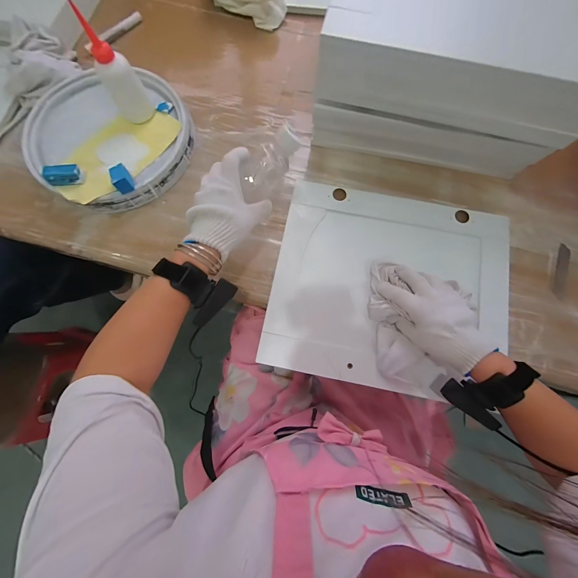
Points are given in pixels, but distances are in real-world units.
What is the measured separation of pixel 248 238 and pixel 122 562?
404mm

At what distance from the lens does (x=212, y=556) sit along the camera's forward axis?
172mm

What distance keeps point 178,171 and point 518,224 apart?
64.6 cm

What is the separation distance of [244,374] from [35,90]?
68.0cm

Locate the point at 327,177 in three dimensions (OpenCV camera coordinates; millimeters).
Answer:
(76, -220, 507)

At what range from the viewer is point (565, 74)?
354 mm

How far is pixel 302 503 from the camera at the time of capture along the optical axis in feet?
0.72

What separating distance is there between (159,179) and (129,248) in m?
0.14

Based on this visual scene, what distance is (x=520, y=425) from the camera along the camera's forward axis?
1.054 ft

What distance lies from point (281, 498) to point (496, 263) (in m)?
0.48

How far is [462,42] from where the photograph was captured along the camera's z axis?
449 mm

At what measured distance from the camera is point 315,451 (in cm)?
28.3

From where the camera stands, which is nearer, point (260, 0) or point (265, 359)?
point (265, 359)

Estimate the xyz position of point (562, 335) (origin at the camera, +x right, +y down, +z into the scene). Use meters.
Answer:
(0.451, 0.076, 0.425)

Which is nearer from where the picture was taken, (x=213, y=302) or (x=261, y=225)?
(x=213, y=302)

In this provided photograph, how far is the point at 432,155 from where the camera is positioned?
48.0cm

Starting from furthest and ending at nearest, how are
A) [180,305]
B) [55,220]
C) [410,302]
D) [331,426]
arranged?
[55,220] → [410,302] → [331,426] → [180,305]

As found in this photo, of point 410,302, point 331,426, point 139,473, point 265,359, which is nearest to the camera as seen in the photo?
point 139,473

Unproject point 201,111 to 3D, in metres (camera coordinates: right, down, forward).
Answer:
(-0.178, -0.362, 0.524)

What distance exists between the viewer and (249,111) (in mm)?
530

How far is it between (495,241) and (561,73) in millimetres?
236

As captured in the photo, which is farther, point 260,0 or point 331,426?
point 260,0

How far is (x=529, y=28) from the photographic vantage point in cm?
39.2
